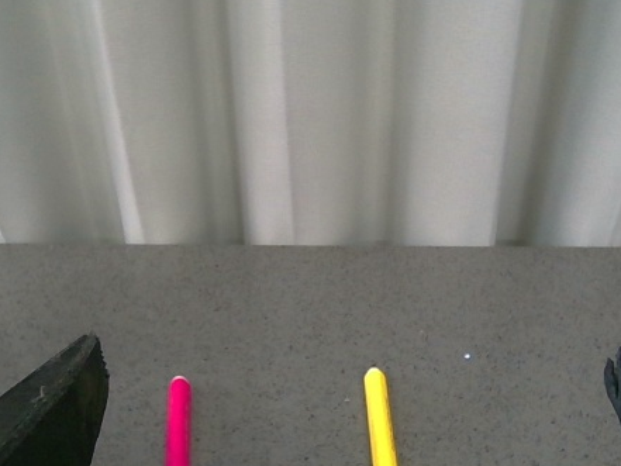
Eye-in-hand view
<question>Which lies at a shorter distance from the camera: the pink pen or the spot at pixel (309,178)?</question>
<answer>pink pen</answer>
<question>The spot at pixel (593,214) closer than 0.39 m to the lens?</question>
<answer>no</answer>
<question>What's the camera depth reading for the spot at pixel (283,82) (metres)?</question>
<answer>0.496</answer>
<question>Say the depth of the cup. (Unit: metres)</question>
<answer>no cup in view</answer>
